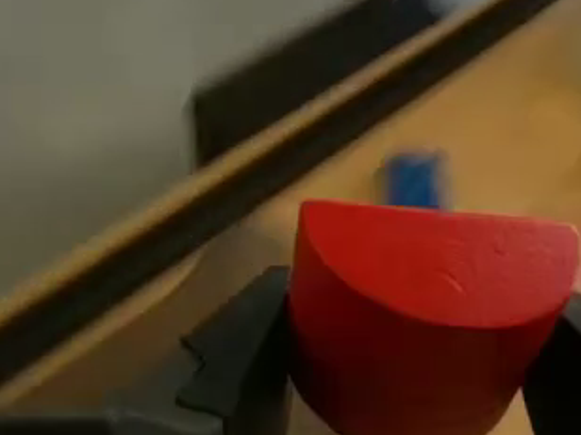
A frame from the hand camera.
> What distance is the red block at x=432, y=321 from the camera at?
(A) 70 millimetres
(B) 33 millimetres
(A) 70 millimetres
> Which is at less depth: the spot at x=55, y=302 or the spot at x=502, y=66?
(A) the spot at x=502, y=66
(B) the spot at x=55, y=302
(B) the spot at x=55, y=302
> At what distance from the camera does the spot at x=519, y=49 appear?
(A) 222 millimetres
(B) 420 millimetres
(B) 420 millimetres
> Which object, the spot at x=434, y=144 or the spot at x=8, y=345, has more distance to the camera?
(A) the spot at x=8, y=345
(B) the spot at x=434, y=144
(B) the spot at x=434, y=144
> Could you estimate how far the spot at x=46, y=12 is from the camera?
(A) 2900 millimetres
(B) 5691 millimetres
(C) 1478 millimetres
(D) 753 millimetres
(C) 1478 millimetres
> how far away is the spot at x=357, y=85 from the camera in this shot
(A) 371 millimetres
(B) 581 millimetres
(A) 371 millimetres
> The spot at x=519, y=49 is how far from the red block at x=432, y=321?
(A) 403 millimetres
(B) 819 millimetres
(A) 403 millimetres
